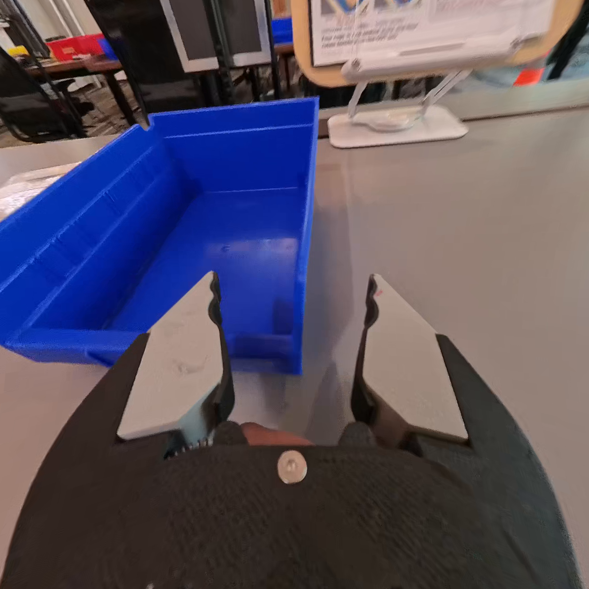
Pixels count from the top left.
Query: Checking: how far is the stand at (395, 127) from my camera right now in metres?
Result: 0.441
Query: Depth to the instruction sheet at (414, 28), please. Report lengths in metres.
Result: 0.304
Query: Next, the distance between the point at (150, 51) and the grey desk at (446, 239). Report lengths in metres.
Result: 2.140
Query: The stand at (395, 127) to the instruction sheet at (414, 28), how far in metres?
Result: 0.144
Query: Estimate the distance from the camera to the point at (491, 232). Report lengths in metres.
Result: 0.259
